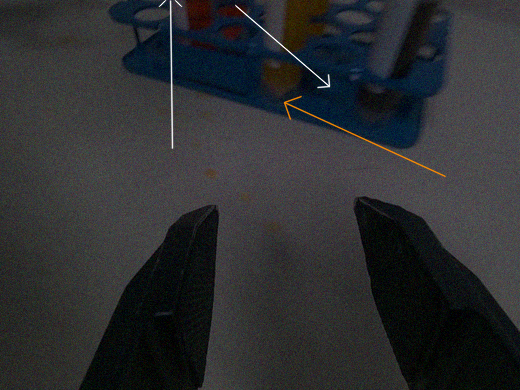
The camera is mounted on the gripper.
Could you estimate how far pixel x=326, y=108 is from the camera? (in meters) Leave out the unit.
0.236
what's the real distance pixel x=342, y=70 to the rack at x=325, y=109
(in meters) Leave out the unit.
0.042
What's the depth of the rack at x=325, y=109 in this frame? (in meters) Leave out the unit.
0.236
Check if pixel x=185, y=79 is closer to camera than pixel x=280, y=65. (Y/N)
N
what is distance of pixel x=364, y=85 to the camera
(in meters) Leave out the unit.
0.203
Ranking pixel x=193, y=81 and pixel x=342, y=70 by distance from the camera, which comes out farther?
pixel x=193, y=81
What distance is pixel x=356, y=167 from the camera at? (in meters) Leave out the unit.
0.217
